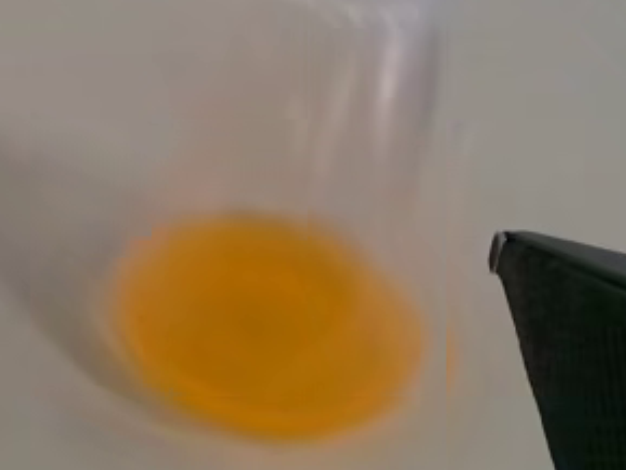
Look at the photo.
distance from camera to the surface at <148, 388>: 24.7 cm
Euclidean the surface at <148, 388>–the surface at <74, 386>: 2.1 cm
viewer distance to the surface at <74, 386>: 24.1 cm
farther from viewpoint the surface at <546, 286> vs the surface at <148, 345>: the surface at <148, 345>
camera distance the surface at <222, 445> minus the surface at <538, 271>: 14.1 cm
Euclidean distance the surface at <222, 445> to the surface at <14, 306>: 7.9 cm
the surface at <14, 306> distance from viewpoint: 25.7 cm
